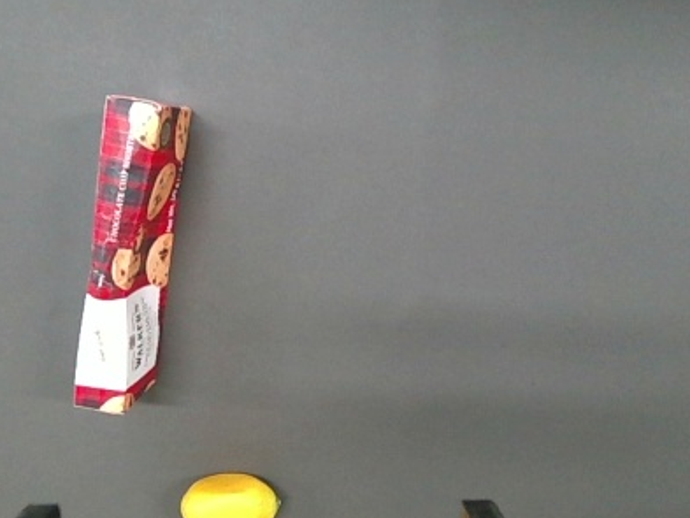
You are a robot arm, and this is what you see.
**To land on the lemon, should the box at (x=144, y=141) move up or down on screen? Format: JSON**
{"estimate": "down"}

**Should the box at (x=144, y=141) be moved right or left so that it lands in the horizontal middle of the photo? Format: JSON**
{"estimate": "right"}

